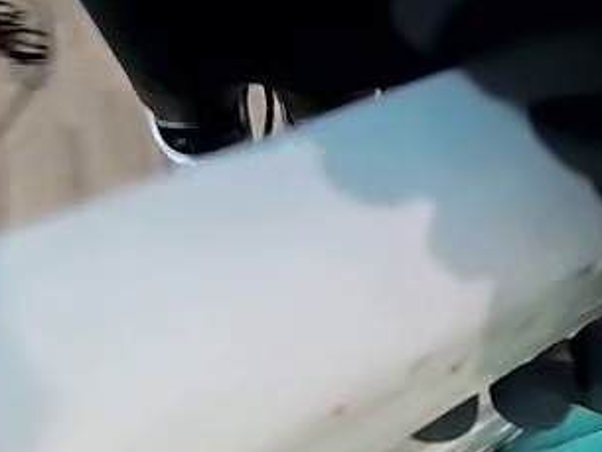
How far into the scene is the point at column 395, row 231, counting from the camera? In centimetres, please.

6.1 cm.

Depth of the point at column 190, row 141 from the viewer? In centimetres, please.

11.1 cm.

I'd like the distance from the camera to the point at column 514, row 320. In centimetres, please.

6.8 cm.

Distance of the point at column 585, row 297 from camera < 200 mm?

Yes.

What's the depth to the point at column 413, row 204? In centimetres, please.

6.2 cm.

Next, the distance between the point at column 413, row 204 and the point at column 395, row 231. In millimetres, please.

4 mm.

